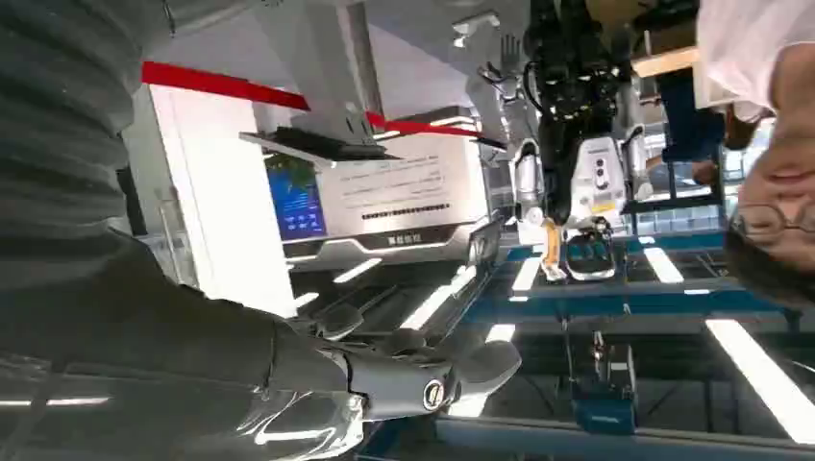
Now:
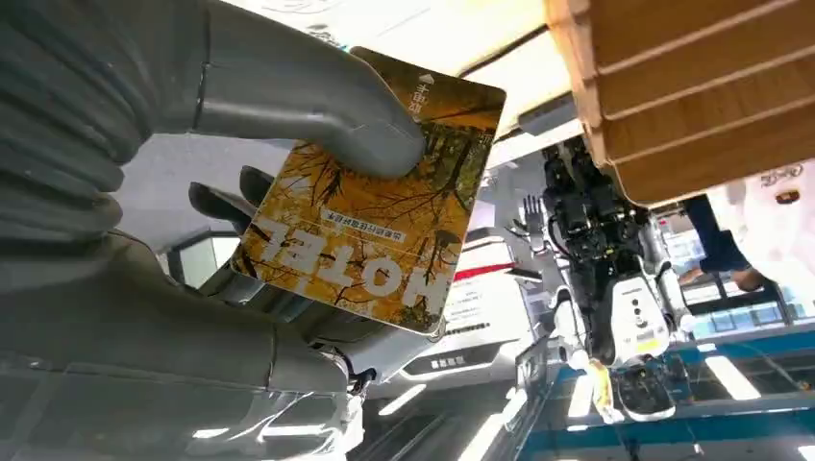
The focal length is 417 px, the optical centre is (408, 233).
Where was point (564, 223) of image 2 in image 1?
[542, 71]
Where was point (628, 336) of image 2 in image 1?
[586, 195]
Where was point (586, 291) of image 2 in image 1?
[553, 149]
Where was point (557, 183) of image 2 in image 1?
[542, 23]
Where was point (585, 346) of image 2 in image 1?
[542, 204]
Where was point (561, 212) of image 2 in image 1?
[540, 59]
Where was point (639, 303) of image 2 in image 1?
[603, 164]
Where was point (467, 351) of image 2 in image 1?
[424, 230]
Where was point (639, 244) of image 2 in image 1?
[615, 105]
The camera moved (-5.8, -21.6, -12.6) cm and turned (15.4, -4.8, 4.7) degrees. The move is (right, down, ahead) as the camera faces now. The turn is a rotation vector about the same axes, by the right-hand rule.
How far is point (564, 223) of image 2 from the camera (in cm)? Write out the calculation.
Same point in image 1: (542, 71)
Lens distortion: small
Without the rotation = (542, 71) rotated by (-15.4, 4.8, -4.7) degrees = (562, 176)
Parallax in y = 176 - 223 = -47 px
Pixels from centre = 176 - 233 = -57 px
Depth = (focal length × move down - pixels from centre × move ahead) / parallax = (417 × (-21.6) - (-57) × (-12.6)) / (-47) = (-9007.2 - 718.2) / (-47) = -9725.4 / (-47) = 206.9 cm
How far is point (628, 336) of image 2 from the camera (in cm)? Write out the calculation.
Same point in image 1: (586, 195)
Lens distortion: small
Without the rotation = (586, 195) rotated by (-15.4, 4.8, -4.7) degrees = (631, 292)
Parallax in y = 292 - 336 = -44 px
Pixels from centre = 292 - 233 = 59 px
Depth = (focal length × move down - pixels from centre × move ahead) / parallax = (417 × (-21.6) - 59 × (-12.6)) / (-44) = (-9007.2 - (-743.4)) / (-44) = -8263.8 / (-44) = 187.8 cm
